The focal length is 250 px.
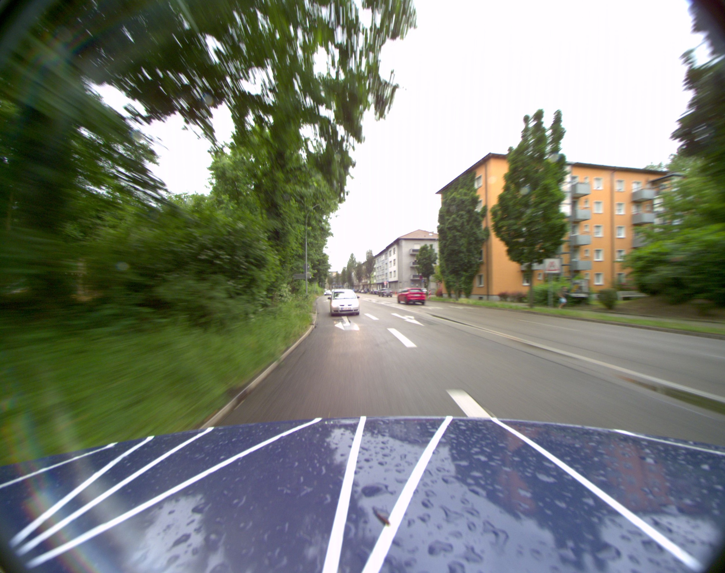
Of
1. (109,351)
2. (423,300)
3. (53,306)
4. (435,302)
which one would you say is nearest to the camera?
(109,351)

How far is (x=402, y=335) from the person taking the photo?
8.84m

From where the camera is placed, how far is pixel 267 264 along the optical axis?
7482mm

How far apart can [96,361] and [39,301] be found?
1897 mm

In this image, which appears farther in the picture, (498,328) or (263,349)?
(498,328)

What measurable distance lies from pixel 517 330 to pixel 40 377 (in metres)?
11.6

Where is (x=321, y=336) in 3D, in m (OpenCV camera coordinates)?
(-1.50, 1.67, 9.02)

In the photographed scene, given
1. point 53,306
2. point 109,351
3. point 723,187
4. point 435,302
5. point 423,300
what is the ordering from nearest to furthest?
point 109,351 < point 53,306 < point 723,187 < point 423,300 < point 435,302

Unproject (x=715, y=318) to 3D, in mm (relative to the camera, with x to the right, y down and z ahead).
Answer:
(13919, 1152, 10071)

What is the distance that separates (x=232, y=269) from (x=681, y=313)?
18382 millimetres

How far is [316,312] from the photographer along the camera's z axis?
57.3 feet

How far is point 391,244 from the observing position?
66.4m

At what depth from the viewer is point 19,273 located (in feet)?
8.79

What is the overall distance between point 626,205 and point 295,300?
130 ft

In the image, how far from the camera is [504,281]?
2683cm

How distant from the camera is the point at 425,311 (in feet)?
55.0

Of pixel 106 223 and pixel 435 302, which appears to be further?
pixel 435 302

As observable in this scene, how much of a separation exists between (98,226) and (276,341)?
5453mm

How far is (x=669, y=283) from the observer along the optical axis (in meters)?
11.9

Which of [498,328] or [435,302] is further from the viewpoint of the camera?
[435,302]

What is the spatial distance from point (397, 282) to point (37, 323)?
207ft

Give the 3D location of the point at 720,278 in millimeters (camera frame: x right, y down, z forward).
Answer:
(14433, -450, 10310)

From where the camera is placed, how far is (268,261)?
7.60m
